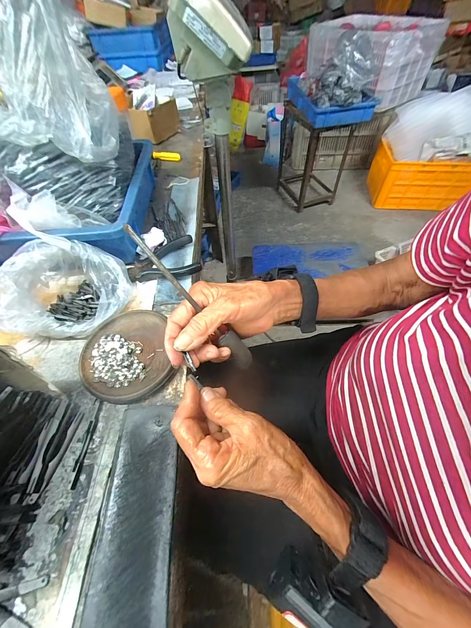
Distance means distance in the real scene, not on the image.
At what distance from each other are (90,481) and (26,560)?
64mm

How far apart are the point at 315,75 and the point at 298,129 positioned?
24.55 inches

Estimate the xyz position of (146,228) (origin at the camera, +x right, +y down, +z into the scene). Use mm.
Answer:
(-151, -145, 431)

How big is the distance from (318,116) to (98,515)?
1372mm

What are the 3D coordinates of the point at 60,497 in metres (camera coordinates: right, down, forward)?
(-0.158, 0.166, 0.230)

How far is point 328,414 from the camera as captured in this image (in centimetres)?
32.5

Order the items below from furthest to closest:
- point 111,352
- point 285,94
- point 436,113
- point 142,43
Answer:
1. point 285,94
2. point 436,113
3. point 142,43
4. point 111,352

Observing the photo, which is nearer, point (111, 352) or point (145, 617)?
point (145, 617)

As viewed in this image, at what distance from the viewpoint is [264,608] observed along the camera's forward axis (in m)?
0.325

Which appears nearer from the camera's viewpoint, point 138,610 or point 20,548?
point 138,610

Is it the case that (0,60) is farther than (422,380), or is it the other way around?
(0,60)

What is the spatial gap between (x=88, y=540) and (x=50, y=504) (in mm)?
50

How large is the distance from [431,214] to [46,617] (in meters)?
1.903

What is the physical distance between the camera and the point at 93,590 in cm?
18.5

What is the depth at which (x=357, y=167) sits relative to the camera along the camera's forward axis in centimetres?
169.0

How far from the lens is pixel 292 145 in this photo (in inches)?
70.53

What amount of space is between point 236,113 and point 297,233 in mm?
1107

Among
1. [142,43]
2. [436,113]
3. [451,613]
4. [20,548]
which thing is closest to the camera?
[451,613]

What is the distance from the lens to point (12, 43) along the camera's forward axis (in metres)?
0.282

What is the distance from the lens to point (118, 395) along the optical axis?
0.267 m

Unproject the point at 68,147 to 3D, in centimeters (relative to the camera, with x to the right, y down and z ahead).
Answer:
(-21.8, -21.7, 33.1)

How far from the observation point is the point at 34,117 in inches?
12.07

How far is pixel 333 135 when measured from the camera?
161.6 centimetres
